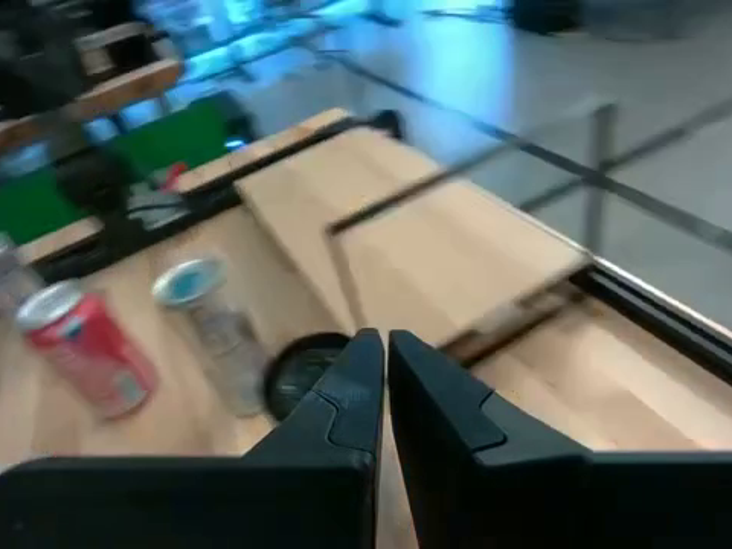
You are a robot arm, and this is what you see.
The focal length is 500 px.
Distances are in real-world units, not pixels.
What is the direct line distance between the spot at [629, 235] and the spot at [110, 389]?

1699 mm

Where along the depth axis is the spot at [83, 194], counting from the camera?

600 mm

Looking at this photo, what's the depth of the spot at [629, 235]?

1691 mm

